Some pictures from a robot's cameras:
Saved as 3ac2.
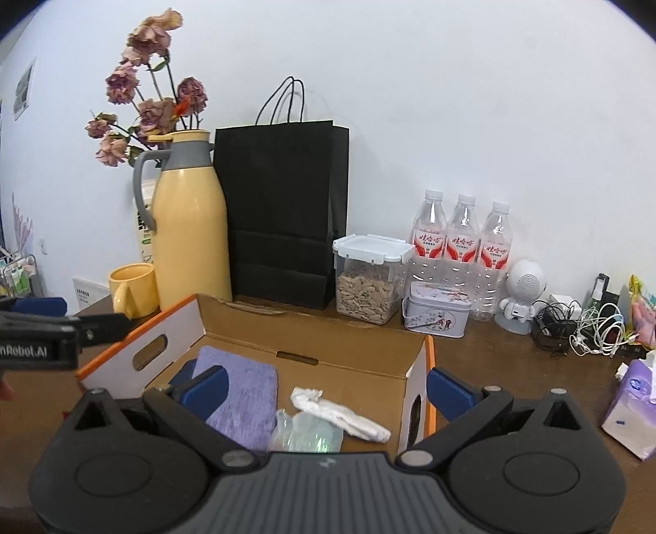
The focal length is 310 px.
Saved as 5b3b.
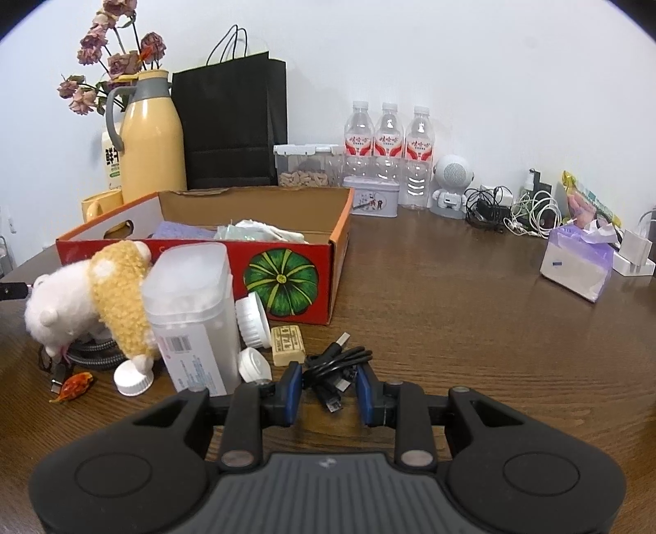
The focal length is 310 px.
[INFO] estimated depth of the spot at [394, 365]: 208 millimeters.
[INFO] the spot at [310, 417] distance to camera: 167 millimeters.
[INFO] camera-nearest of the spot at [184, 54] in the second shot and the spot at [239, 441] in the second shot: The spot at [239, 441] in the second shot.
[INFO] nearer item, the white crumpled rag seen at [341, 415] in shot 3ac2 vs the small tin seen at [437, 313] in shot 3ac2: The white crumpled rag.
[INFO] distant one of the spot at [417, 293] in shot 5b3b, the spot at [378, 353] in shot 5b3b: The spot at [417, 293] in shot 5b3b.
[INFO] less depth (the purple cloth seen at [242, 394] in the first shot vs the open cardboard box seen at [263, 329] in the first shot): The purple cloth.
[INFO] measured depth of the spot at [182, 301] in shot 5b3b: 134 millimeters.
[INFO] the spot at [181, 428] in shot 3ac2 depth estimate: 65 millimeters.
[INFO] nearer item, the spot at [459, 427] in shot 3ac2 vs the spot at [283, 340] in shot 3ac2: The spot at [459, 427] in shot 3ac2.
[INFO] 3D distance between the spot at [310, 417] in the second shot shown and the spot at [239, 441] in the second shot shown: 111 millimeters.
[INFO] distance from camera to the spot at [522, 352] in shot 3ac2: 434 millimeters.
